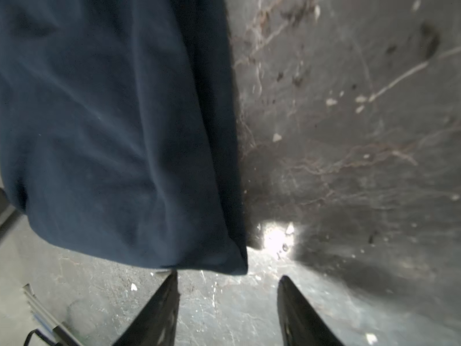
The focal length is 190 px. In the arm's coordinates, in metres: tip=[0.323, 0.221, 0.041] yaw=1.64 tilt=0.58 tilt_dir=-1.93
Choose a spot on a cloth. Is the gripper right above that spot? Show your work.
Cloth: at (111, 76)
Spot straight below the gripper: (245, 260)
Gap right in the picture ≈ -0.063 m
Gap up in the picture ≈ 0.093 m
Picture right, in the arm's axes = (cos(yaw), sin(yaw)) = (cos(1.64), sin(1.64)) = (-0.069, 0.998)
Picture up, in the arm's axes = (-sin(yaw), cos(yaw)) = (-0.998, -0.069)
Move = gap right · picture right + gap up · picture up = -0.063 · (-0.069, 0.998) + 0.093 · (-0.998, -0.069) = (-0.088, -0.069) m
Target = tip + move = (0.323, 0.221) + (-0.088, -0.069) = (0.235, 0.152) m
Distance to move = √((-0.088)² + (-0.069)²) = 0.112 m
Lined up (within 0.02 m)? 0.112 ≥ 0.02, so no
